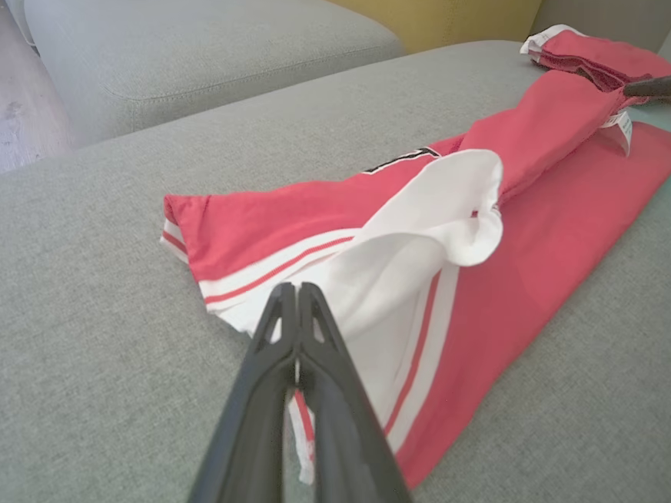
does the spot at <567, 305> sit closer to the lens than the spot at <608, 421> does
no
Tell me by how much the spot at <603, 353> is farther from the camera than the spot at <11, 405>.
6.2 centimeters
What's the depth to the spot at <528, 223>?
25.3 centimeters
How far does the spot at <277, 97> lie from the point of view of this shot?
39.3 centimeters
